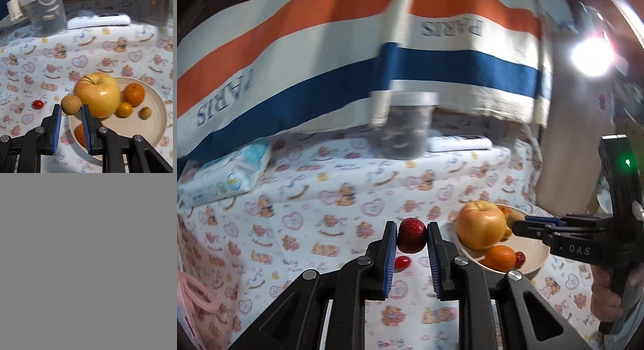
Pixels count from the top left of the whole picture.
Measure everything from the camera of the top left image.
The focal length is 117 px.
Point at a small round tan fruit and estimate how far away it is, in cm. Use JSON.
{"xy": [71, 105], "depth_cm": 11.5}
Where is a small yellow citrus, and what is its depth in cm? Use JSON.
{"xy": [125, 109], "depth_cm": 19.5}
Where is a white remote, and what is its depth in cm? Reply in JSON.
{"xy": [99, 21], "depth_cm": 21.4}
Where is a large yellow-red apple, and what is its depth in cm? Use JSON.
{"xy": [98, 94], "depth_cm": 18.2}
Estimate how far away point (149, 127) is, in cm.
17.3
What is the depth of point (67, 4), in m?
0.322
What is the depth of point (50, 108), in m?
0.275
